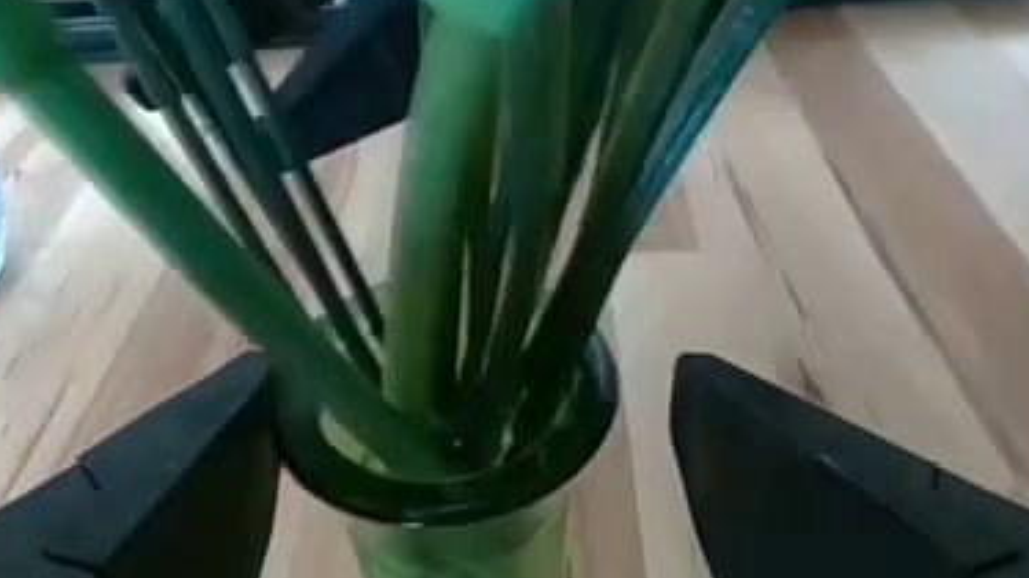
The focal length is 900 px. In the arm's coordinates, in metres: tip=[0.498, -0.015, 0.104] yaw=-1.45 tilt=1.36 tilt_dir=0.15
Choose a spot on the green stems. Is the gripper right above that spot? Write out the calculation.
Green stems: pixel (471, 210)
Spot straight below the gripper: below the picture
Error right in the picture ~ 0.000 m
Error up in the picture ~ -0.013 m, ignoring height (the point only appears above the landing spot because of the viewpoint)
Picture right, in the arm's axes = (cos(yaw), sin(yaw)) = (cos(-1.45), sin(-1.45)) = (0.121, -0.993)
Picture up, in the arm's axes = (-sin(yaw), cos(yaw)) = (0.993, 0.121)
Move = error right * picture right + error up * picture up = 0.000 * (0.121, -0.993) + (-0.013) * (0.993, 0.121) = (-0.013, -0.002) m
Target = tip + move = (0.498, -0.015) + (-0.013, -0.002) = (0.485, -0.017) m
Distance to move = sqrt((-0.013)**2 + (-0.002)**2) = 0.013 m
Lined up (within 0.02 m)? 0.013 < 0.02, so yes
